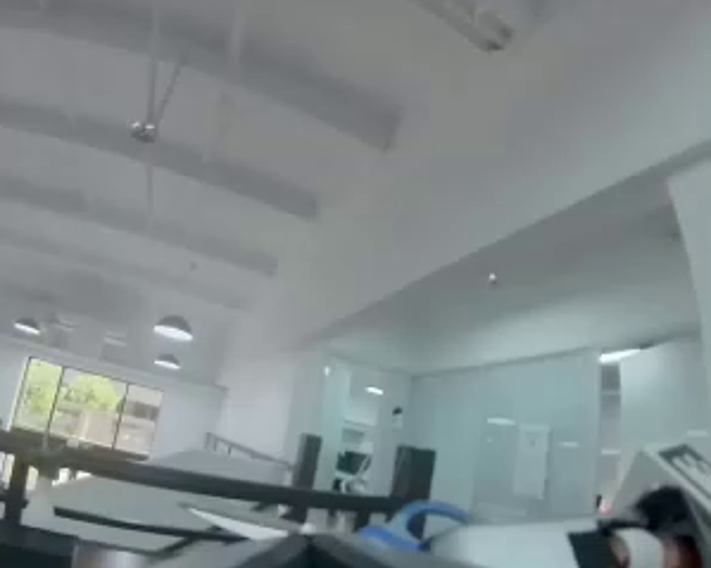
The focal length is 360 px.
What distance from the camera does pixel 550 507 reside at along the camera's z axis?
2.669m

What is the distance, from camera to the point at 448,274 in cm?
202.9

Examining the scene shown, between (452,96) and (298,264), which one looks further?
(298,264)

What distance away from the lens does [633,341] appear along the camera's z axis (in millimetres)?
2982

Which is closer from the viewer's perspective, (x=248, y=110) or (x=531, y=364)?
(x=248, y=110)

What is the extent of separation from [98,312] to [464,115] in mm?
7180

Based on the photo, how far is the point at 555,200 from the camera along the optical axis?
1421 mm

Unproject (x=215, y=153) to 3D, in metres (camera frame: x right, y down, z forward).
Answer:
(-1.434, -1.437, 3.647)

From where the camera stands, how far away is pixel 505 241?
165.7 centimetres

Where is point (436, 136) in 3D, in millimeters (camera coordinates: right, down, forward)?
(563, -1023, 2503)

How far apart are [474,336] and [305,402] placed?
2.172m

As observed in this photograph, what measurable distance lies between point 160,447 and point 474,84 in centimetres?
747.0

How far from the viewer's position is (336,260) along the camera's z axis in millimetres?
3438

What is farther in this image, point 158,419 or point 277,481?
point 158,419

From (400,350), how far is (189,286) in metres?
4.011

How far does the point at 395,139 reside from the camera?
3.089m

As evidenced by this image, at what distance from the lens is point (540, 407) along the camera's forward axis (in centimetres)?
325.5
